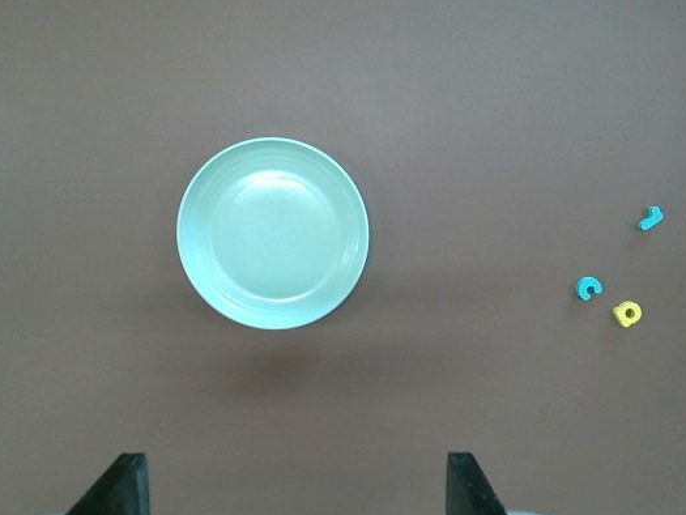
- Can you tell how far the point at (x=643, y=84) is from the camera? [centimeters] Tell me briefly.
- Roughly 53.2 cm.
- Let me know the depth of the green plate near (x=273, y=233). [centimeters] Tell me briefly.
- About 54.0 cm.
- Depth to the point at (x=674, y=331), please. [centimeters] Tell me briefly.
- Somewhere near 57.0 cm.
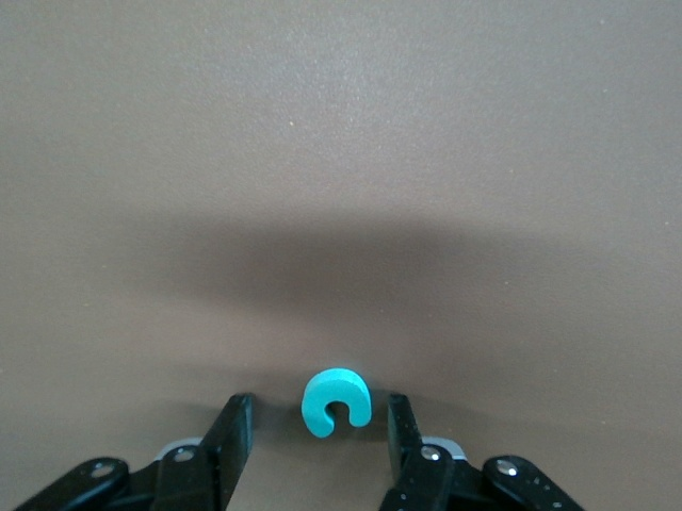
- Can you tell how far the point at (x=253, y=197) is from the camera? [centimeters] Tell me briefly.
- Roughly 14.0 cm.
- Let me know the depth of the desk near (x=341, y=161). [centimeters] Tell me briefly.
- About 13.8 cm.
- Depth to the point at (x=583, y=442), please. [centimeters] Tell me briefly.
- Somewhere near 15.8 cm.
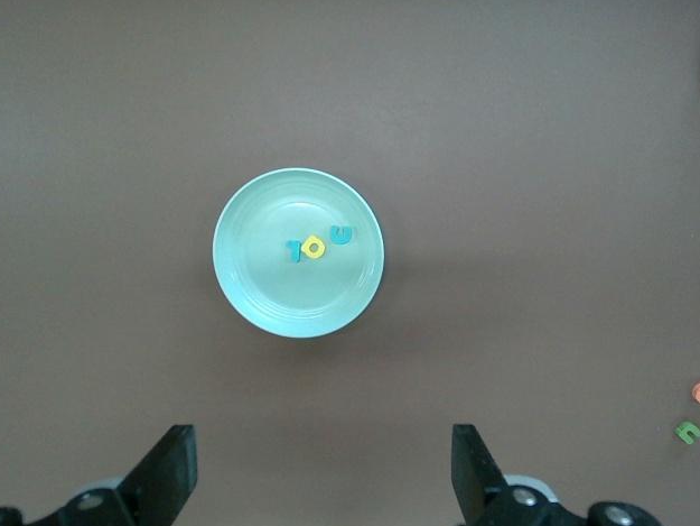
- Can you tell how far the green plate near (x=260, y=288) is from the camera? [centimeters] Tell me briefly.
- Roughly 52.9 cm.
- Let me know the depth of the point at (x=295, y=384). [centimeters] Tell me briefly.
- About 55.4 cm.
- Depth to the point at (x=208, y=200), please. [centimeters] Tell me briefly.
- Somewhere near 51.8 cm.
